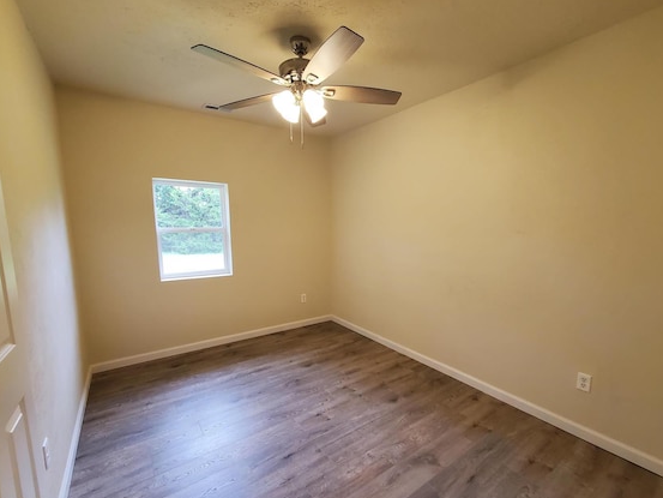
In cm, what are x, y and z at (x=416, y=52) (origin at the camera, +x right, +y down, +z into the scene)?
(55, -127, 203)

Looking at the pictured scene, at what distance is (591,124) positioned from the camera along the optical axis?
1.82 meters

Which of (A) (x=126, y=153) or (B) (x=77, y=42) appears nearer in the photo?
(B) (x=77, y=42)

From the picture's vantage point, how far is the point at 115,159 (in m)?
2.87

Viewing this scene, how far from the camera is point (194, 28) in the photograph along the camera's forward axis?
182 centimetres

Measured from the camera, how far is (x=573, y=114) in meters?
1.89

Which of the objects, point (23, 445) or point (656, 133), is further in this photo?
point (656, 133)

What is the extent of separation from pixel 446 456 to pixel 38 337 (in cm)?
223

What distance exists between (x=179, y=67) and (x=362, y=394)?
2802 millimetres

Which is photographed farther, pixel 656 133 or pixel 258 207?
pixel 258 207

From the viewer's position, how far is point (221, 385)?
8.76 ft

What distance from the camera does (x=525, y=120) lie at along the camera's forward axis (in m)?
2.13

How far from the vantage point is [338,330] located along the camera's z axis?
3952mm

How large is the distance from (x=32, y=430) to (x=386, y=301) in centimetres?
284

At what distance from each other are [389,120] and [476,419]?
2778 millimetres

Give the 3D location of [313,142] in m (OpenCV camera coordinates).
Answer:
(-0.22, -1.33, 3.96)

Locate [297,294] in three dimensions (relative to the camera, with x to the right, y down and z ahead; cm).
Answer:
(-42, 59, 403)

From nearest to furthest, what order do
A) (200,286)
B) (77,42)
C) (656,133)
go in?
(656,133), (77,42), (200,286)

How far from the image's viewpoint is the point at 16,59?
1575 millimetres

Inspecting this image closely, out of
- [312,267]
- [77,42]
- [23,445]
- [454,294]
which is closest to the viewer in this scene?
[23,445]

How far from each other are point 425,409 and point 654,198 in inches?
75.4

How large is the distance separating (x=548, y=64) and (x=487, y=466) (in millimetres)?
2516

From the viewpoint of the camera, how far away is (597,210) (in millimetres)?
1813
